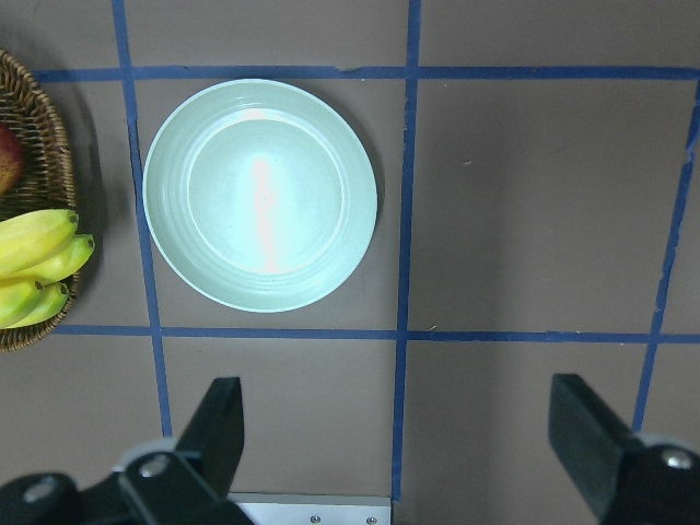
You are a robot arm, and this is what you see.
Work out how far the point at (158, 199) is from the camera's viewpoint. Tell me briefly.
17.3 inches from the camera.

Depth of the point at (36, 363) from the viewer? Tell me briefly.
It's 20.2 inches away.

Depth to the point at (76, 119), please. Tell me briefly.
It's roughly 17.3 inches from the lens.

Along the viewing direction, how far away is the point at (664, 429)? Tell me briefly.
20.3 inches or so.

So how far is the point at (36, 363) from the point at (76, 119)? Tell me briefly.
Best guess: 9.8 inches.

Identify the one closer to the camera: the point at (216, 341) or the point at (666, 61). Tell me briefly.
The point at (666, 61) is in front.

